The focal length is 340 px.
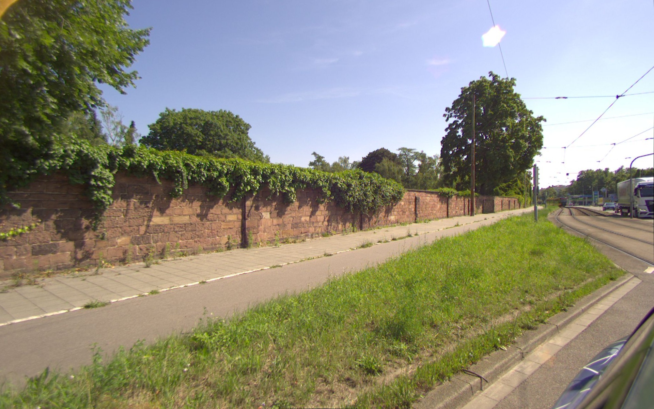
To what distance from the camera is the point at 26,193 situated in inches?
240

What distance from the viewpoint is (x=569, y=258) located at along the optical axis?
7.40 m

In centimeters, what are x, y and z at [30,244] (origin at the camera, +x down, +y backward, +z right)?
(77, -611, -529)

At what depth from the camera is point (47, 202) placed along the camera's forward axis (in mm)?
6069

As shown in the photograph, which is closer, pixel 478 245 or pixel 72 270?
pixel 72 270

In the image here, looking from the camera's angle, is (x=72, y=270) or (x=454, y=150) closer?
(x=72, y=270)

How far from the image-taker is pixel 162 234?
8087 mm

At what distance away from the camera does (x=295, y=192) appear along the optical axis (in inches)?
476

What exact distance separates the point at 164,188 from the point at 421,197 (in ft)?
57.3

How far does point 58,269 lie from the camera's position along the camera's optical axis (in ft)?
20.9

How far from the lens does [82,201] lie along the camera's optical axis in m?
6.77

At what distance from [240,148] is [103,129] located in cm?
2172

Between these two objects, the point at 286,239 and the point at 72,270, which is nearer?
the point at 72,270

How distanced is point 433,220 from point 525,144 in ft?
67.2

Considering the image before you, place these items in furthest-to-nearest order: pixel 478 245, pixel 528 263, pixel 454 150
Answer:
pixel 454 150
pixel 478 245
pixel 528 263

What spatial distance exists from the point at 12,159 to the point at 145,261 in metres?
2.91

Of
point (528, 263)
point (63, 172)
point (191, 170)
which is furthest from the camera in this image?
point (191, 170)

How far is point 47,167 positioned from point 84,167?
2.26 ft

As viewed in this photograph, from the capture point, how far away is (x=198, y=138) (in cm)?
5216

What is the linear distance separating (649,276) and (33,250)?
1178cm

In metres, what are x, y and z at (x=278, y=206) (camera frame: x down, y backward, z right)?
(0.17, -11.38, -1.47)

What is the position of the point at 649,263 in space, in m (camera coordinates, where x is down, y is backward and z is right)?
(1.47, -8.19, 7.92)

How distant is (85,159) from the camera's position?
656 centimetres
